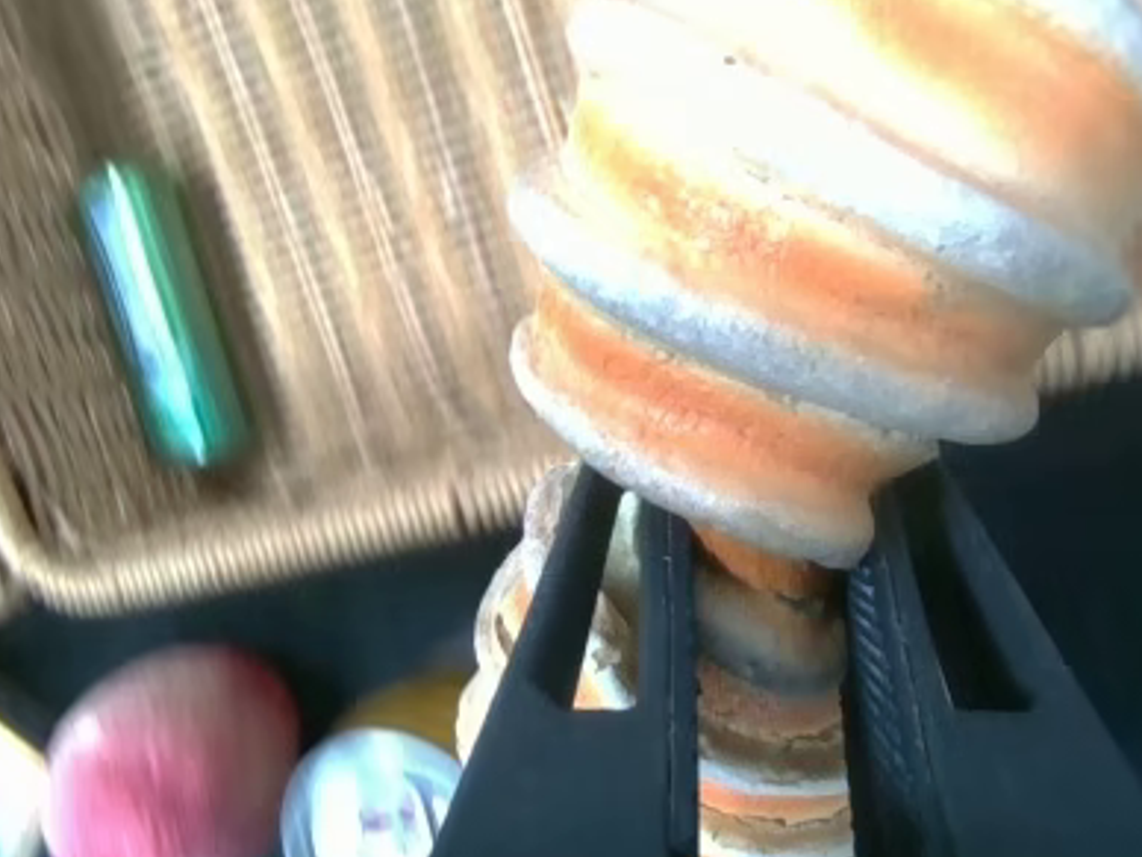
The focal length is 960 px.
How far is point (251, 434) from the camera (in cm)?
29.2
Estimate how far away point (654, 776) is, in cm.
7.6
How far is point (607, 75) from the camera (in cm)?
8.8
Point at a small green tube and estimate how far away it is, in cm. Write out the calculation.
Pixel: (178, 363)
Opposite edges: (115, 164), (210, 467)
Size in pixels = √((210 − 115)² + (467 − 164)²) = 318 px
True size ≈ 8.8 cm
Distance = focal length × true size / size in pixels = 960 × 8.8 / 318 = 26.6 cm
